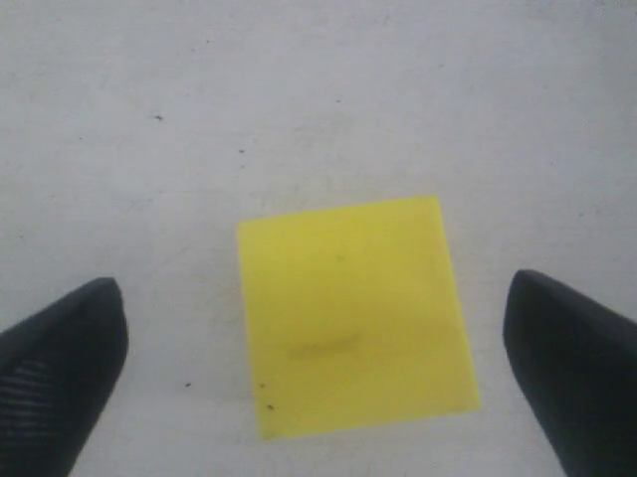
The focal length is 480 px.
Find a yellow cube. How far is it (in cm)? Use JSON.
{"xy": [356, 337], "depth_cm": 13.8}
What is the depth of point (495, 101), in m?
0.219
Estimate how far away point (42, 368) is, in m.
0.090
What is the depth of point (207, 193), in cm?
21.1
